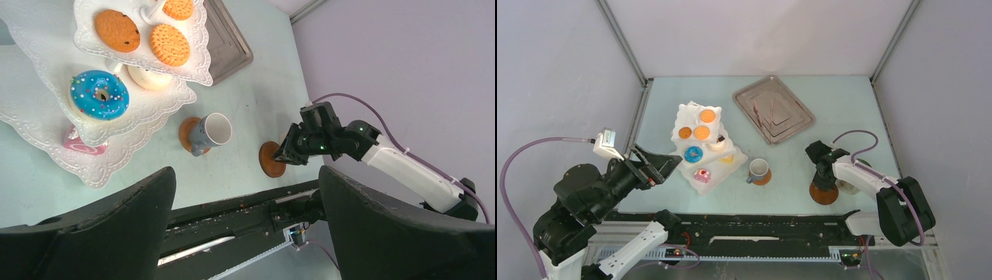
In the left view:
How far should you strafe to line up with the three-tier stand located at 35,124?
left: 32.2 cm
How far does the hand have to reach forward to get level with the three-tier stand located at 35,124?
approximately 17.8 cm
